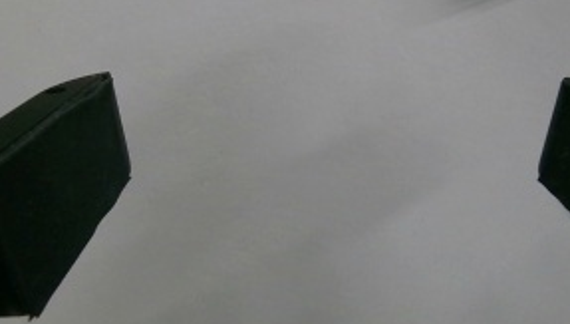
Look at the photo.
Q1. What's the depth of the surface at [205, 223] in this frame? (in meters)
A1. about 0.176 meters

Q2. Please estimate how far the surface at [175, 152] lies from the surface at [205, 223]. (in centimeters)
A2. about 3.4 centimeters

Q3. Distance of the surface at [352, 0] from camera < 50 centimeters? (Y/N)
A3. Y

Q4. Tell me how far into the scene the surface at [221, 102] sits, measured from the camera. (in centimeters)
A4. about 19.8 centimeters

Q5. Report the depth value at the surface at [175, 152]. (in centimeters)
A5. about 18.7 centimeters

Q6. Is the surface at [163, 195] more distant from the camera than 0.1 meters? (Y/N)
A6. Y

